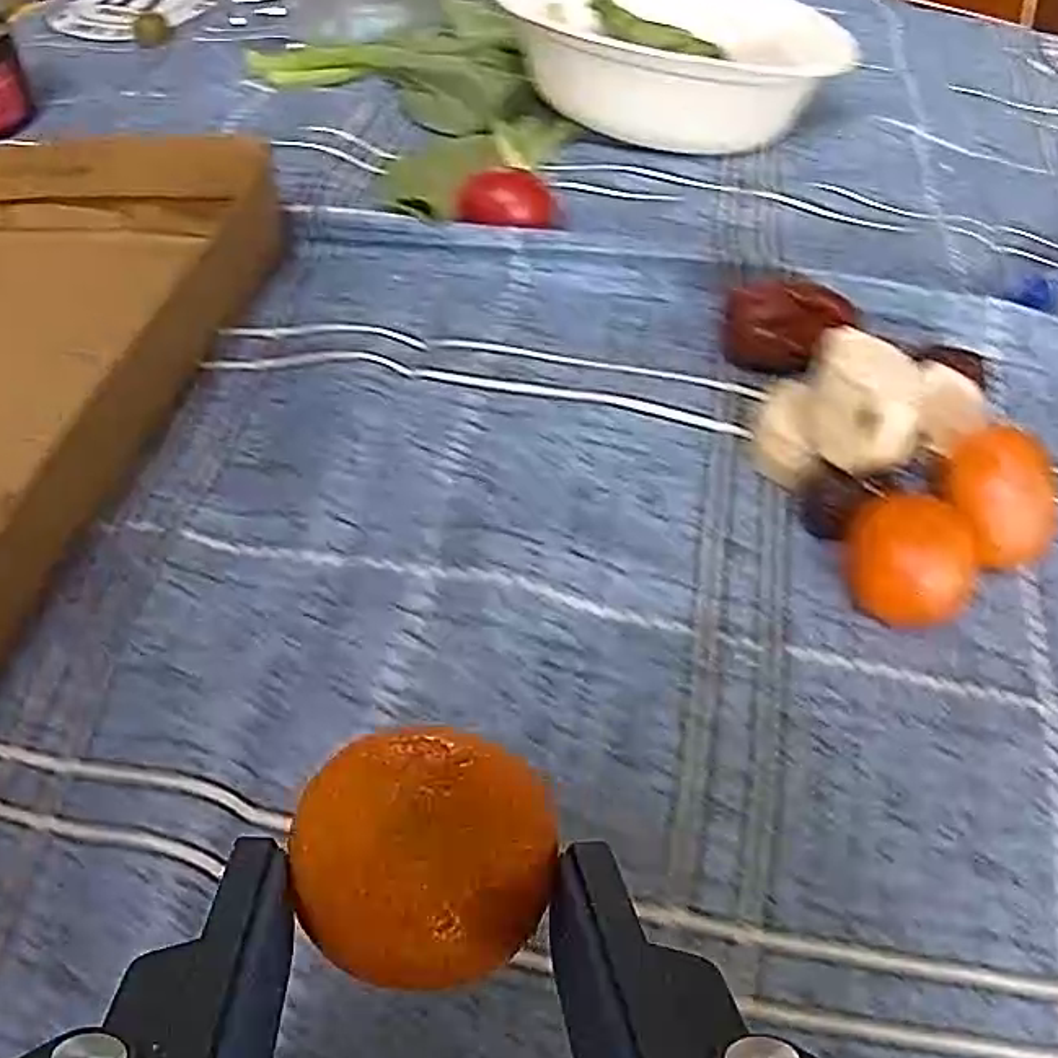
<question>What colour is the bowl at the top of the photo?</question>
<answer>White</answer>
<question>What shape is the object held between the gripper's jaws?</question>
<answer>Round, like a ball</answer>
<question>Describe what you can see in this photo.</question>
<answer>A gripper with two dark jaws holds a round orange fruit above a cloth with light lines on it. Further back are a cluster of orange, pale and dark red items, a small round red item beside green leaves, and a bowl. Part of a cardboard box is on the left.</answer>
<question>Planning a pinch grasp on the orange at (424, 856): how wide is it? No need to be exact.</question>
<answer>Approximately 3 cm</answer>
